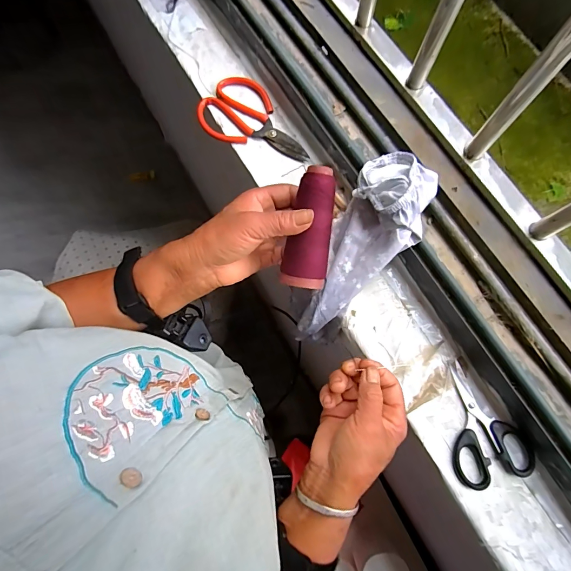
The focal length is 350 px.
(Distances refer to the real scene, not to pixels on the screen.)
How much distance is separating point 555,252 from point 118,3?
4.625 ft

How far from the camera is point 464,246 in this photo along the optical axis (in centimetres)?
36.8

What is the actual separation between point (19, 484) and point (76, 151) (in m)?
1.516

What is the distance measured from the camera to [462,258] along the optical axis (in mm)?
378

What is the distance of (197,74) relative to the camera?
1.499ft

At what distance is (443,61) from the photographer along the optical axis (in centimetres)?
164.0

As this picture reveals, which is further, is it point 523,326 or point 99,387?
point 523,326

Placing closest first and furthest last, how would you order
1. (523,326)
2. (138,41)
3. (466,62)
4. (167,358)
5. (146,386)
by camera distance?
(146,386) → (167,358) → (523,326) → (138,41) → (466,62)

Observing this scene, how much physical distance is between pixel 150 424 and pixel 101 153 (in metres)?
1.425

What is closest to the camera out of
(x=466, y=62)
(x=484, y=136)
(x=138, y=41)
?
(x=484, y=136)

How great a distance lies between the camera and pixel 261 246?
1.155 feet

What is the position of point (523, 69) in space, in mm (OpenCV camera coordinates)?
(1062, -965, 1583)

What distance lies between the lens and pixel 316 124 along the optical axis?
0.415 metres

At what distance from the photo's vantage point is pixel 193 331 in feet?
1.133

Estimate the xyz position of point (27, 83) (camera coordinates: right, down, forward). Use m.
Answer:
(-1.034, -0.811, 1.422)

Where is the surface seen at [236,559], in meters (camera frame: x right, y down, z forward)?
(-0.034, 0.191, 0.246)

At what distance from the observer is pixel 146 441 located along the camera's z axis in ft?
0.805

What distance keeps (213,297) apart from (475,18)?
172.0 cm

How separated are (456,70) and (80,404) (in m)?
1.991

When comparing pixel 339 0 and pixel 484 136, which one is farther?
pixel 339 0

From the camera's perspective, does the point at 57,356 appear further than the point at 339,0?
No

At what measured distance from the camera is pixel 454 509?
2.238ft

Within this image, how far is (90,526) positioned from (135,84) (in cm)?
164.1
